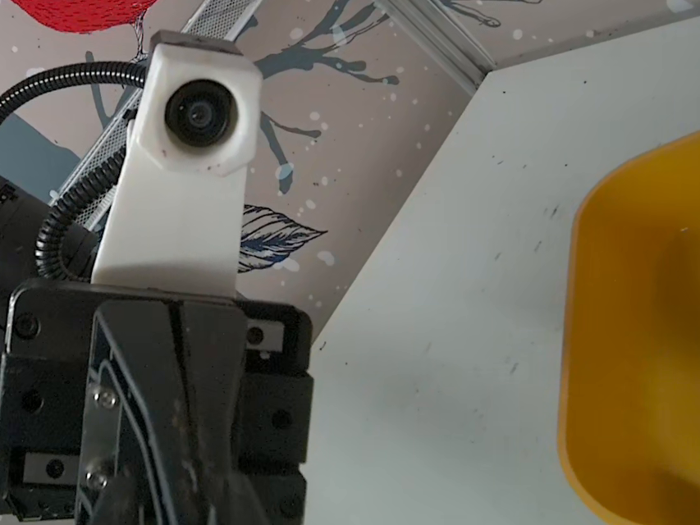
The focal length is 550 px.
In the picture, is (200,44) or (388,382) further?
(388,382)

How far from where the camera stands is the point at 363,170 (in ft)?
2.784

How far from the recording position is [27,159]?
0.617 meters

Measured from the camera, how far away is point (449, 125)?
0.908 m

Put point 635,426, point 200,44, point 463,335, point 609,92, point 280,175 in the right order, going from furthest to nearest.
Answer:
point 280,175
point 609,92
point 463,335
point 635,426
point 200,44

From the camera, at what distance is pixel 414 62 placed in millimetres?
868

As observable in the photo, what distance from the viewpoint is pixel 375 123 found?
2.786 ft

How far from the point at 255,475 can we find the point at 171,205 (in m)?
0.083

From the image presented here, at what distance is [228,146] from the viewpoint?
16.1 centimetres

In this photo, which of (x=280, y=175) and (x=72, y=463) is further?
(x=280, y=175)

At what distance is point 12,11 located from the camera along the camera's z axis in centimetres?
58.8

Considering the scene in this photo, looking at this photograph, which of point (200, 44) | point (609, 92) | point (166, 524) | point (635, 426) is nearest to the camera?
point (166, 524)

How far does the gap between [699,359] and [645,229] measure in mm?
89

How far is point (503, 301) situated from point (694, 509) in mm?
212

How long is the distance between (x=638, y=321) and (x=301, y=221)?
45.5cm

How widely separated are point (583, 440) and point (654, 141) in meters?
0.292

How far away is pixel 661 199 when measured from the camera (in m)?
0.468

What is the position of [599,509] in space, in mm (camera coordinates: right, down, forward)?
(113, 111, 343)

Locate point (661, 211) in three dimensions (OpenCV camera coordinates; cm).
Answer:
(20.5, -3.9, 47.2)

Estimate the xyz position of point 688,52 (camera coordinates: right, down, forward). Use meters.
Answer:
(0.288, -0.181, 0.593)

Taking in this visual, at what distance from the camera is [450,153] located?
30.94 inches

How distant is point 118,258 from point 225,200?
40 millimetres
